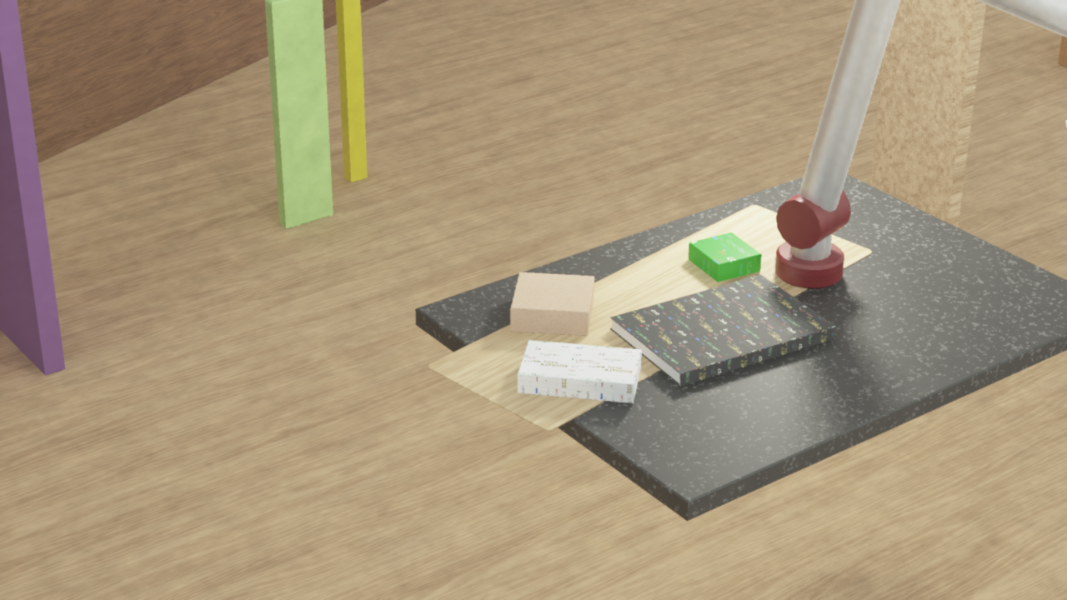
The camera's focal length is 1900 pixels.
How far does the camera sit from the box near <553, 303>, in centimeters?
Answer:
246 cm
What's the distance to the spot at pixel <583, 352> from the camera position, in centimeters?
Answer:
236 cm
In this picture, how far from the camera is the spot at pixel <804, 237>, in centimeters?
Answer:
254 cm
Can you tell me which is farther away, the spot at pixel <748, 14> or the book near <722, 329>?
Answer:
the spot at pixel <748, 14>
